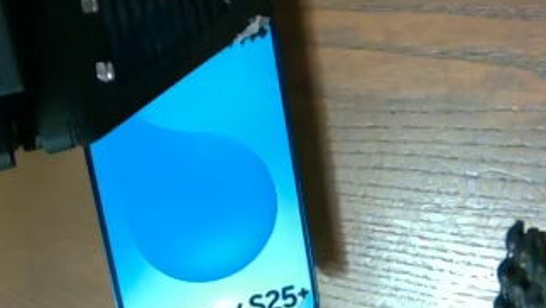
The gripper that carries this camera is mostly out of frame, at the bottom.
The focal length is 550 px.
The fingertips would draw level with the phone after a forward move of 9.7 cm.
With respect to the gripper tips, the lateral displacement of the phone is 0.6 cm left.
